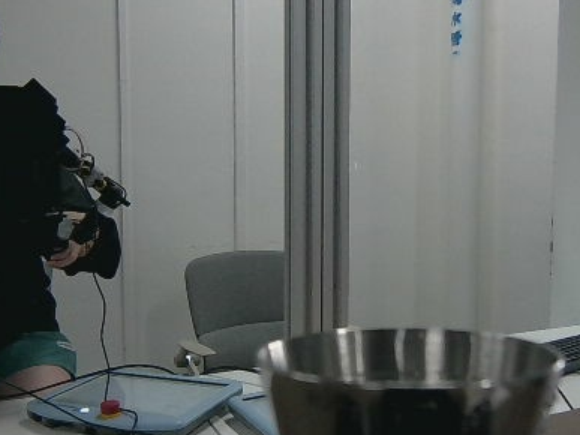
Quick one: depth of the surface at (499, 240)?
A. 1.56 m
B. 2.69 m
C. 4.64 m
Answer: B
which one closer to camera, the surface at (529, 86) or the surface at (30, 156)?
A. the surface at (529, 86)
B. the surface at (30, 156)
Answer: B
what is distance between the surface at (186, 234) and the surface at (529, 86)
A. 0.87 m
B. 1.40 m
Answer: B
Which object has the greater depth, the surface at (562, 290) or the surface at (195, 393)?
A. the surface at (562, 290)
B. the surface at (195, 393)
Answer: A
quick q: the surface at (218, 240) under 1 m from the cam?
A. No
B. Yes
Answer: A
What distance is the surface at (186, 234) from the camera at?
A. 2.65 m
B. 4.44 m
C. 1.58 m
Answer: A
Length of the straight line joining the surface at (218, 240) and the surface at (499, 240)?
A. 1.90 m
B. 0.64 m
C. 1.10 m
D. 0.37 m
Answer: C
